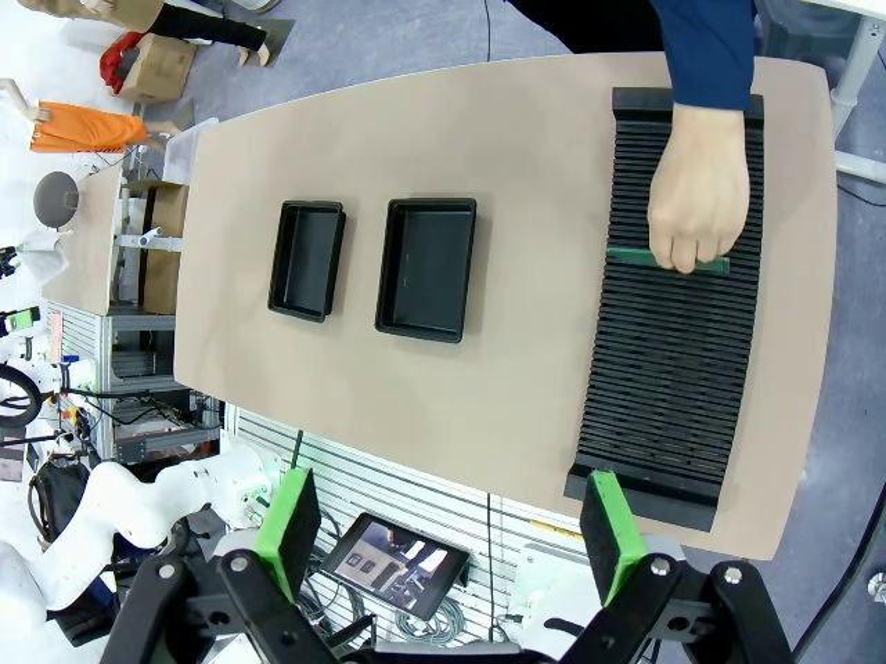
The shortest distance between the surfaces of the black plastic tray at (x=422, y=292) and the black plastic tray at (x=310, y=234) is 0.088m.
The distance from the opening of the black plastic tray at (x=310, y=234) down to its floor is 0.027m.
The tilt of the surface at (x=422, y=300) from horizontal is 0°.
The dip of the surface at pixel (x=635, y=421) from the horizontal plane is 1°.
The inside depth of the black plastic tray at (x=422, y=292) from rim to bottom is 0.030m.
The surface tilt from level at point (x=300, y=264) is 2°.
